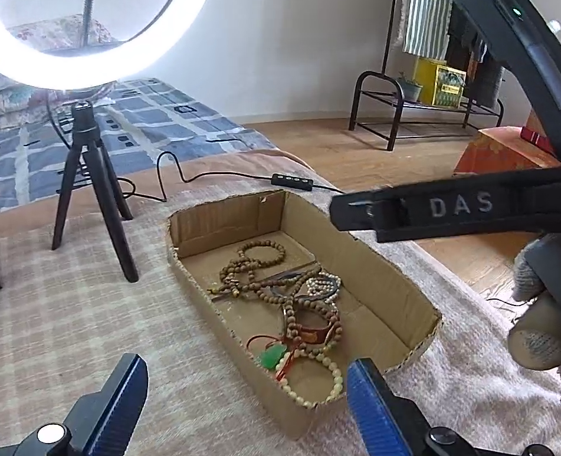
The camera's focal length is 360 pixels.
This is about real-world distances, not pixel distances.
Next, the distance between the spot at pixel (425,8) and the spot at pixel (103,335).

About 215.3 cm, straight-line.

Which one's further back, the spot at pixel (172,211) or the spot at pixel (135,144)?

Looks like the spot at pixel (135,144).

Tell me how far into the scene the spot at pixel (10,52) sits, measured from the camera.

Somewhere near 22.4 cm.

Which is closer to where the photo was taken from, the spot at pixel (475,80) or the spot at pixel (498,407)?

Looks like the spot at pixel (498,407).

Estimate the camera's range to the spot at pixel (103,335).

31.0 cm from the camera.

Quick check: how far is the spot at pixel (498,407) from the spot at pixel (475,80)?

Around 248.0 cm.

